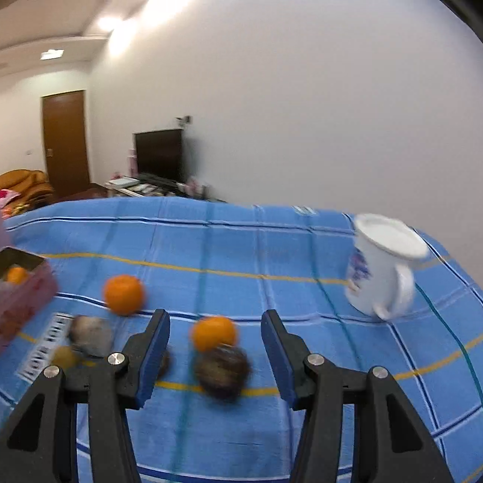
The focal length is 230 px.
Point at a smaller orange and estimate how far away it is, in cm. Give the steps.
Pixel: (210, 333)
Opposite edges: (191, 337), (236, 328)
Size in the image = sqrt((236 - 191)**2 + (337 - 328)**2) = 46 px
True size ~ 3.8 cm
Depth = focal length * true size / size in the image = 230 * 3.8 / 46 = 19.0 cm
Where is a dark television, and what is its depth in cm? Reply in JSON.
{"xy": [158, 149], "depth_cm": 177.7}
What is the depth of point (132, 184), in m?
2.075
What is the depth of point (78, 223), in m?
0.348
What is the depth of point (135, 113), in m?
2.074
